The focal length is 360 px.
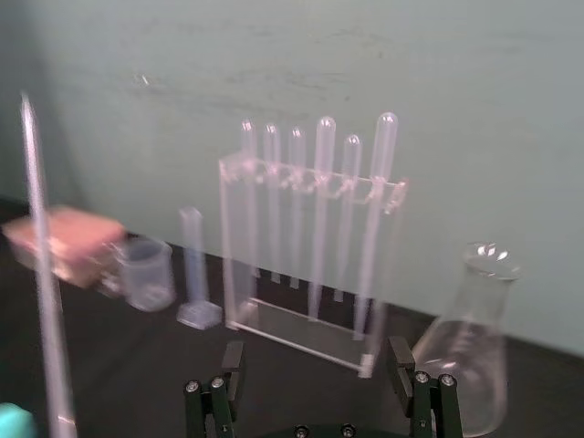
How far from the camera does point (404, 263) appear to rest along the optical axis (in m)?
0.696

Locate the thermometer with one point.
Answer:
(41, 256)

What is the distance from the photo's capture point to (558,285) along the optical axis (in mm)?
593

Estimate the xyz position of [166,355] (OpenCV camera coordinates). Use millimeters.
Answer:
(-131, 132, 362)

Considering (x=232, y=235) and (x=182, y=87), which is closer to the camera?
(x=232, y=235)

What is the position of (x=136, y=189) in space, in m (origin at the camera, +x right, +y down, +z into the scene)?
(-0.411, -0.091, 0.923)

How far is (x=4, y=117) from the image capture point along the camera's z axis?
1.011 metres

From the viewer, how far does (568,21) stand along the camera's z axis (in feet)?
1.511

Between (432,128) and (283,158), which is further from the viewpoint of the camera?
(283,158)

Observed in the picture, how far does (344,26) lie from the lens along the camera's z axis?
0.569 meters

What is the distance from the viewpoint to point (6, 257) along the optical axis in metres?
0.503

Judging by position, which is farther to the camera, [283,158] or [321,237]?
[283,158]

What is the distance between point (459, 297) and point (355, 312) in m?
0.166

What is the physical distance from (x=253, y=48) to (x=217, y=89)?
112 millimetres

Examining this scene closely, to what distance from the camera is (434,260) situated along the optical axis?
66.7 centimetres

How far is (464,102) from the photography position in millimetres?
544

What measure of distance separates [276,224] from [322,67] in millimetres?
387

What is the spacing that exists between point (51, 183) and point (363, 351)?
109.1 cm
